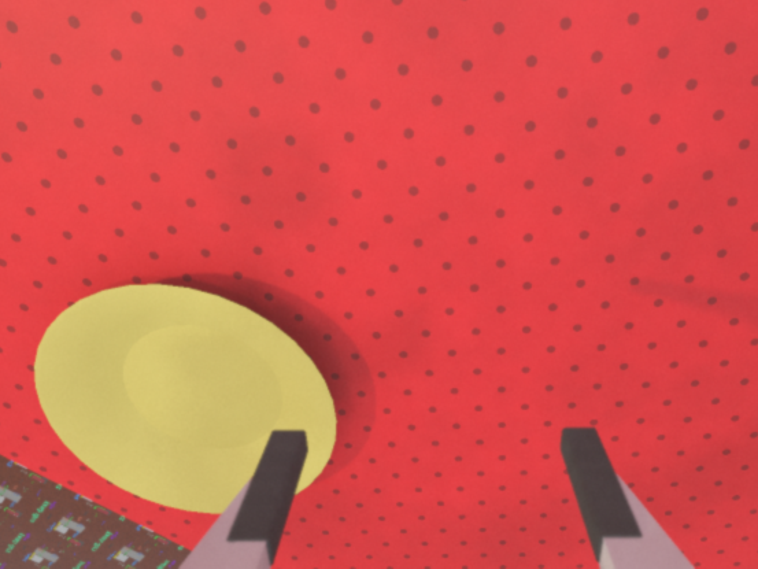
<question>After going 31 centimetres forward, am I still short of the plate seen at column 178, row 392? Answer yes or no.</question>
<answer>No</answer>
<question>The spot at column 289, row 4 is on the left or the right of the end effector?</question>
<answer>Left</answer>
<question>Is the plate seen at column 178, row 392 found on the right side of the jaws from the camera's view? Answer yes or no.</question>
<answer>No</answer>
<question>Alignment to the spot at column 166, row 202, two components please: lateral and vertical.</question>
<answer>13.8 centimetres left, 1.9 centimetres up</answer>
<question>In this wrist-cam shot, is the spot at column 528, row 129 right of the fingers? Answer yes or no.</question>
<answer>Yes</answer>
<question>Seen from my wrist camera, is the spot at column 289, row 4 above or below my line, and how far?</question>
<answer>11.0 centimetres up</answer>
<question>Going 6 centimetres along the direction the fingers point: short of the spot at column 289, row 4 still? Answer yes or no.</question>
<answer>Yes</answer>
